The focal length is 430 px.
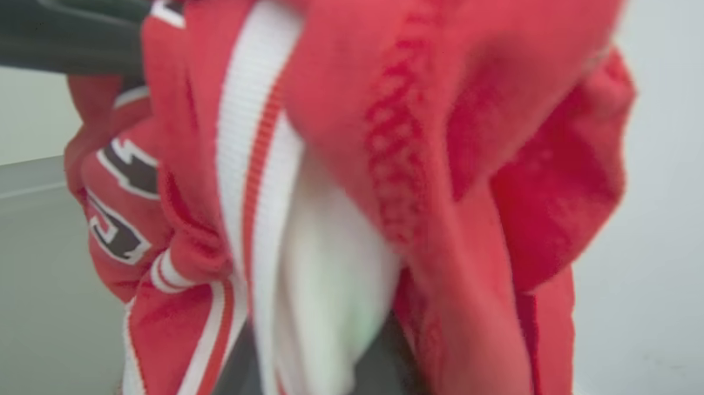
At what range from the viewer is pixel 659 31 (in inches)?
18.61

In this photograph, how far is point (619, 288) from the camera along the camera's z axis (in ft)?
1.924

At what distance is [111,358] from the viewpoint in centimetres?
58.7

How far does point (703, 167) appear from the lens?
481 millimetres

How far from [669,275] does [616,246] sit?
0.064 metres

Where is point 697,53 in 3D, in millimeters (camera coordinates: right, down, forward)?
(365, -152, 455)

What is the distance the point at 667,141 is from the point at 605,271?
0.622ft

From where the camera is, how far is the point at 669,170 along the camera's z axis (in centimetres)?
50.6

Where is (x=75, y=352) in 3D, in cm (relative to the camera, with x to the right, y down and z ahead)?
(-39.0, 22.0, 58.7)

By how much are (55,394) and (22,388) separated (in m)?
0.044

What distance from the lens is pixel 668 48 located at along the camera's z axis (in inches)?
18.58

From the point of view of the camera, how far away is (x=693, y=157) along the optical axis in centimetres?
48.7

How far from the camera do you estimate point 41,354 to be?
1.876 ft

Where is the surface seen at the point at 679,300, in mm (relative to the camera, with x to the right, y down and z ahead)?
(396, 125, 538)

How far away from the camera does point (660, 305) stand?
557 millimetres
